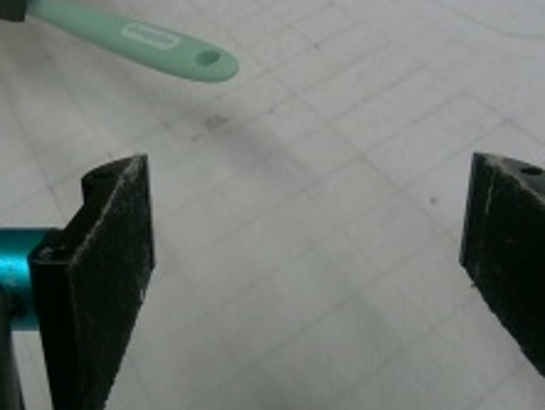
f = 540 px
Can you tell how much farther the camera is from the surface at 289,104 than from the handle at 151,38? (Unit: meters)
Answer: 0.045 metres more distance.
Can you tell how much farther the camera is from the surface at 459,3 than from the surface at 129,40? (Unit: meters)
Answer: 0.066 metres more distance.
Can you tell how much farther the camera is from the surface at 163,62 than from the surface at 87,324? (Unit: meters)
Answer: 0.079 metres more distance.
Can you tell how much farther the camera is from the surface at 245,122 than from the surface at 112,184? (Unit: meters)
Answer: 0.110 metres more distance.
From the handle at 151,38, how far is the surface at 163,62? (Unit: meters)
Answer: 0.011 metres
